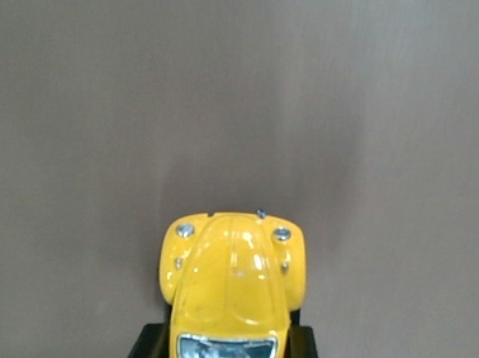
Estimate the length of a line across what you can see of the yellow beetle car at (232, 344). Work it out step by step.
Physical size ≈ 3.4 cm
Edge pixels: (170, 344), (285, 344)
Size in pixels = 285 - 170 = 115 px
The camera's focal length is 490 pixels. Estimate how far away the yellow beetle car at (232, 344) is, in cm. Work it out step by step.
Distance from the camera = focal length × physical size / size in pixels = 490 × 3.4 / 115 = 14.5 cm
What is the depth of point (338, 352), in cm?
17.7
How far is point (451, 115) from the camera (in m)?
0.171
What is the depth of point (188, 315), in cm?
14.4
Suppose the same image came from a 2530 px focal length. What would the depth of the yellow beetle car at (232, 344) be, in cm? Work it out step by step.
Distance from the camera = focal length × physical size / size in pixels = 2530 × 3.4 / 115 = 74.8 cm
